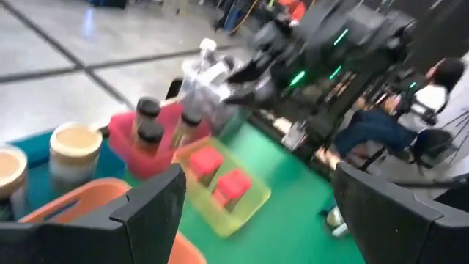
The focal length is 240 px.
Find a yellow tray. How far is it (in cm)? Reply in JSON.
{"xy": [225, 221], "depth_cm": 42.9}
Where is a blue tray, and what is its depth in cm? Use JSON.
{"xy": [33, 145], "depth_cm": 36.3}
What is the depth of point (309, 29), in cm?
31.9
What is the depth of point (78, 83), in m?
1.780
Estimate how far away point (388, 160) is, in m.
3.164
